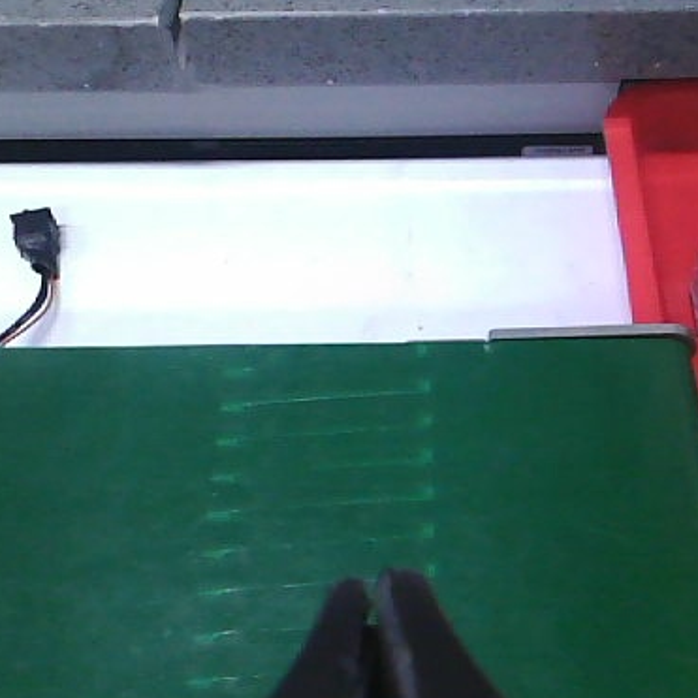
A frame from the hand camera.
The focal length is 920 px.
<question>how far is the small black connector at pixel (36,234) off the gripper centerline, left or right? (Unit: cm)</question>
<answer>Left: 17.8 centimetres</answer>
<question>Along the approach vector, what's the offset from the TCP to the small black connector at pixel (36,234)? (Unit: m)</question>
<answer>0.376 metres</answer>
